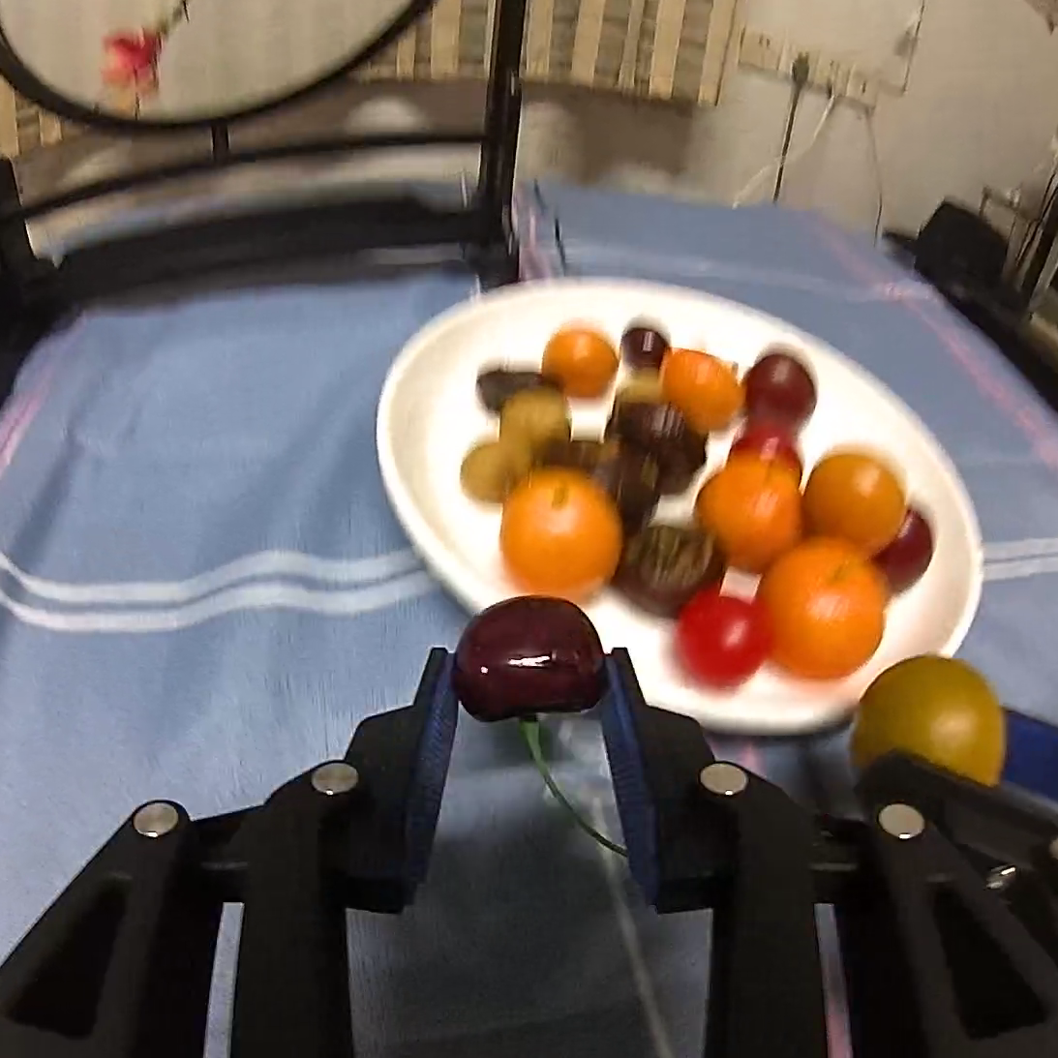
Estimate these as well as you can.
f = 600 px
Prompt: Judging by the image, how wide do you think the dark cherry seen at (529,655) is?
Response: Roughly 2.9 centimeters.

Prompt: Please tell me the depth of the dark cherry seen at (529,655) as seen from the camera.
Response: Somewhere near 10.9 centimeters.

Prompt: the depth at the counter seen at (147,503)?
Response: Looks like 21.1 centimeters.

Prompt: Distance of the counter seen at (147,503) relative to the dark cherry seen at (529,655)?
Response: Roughly 19.1 centimeters.

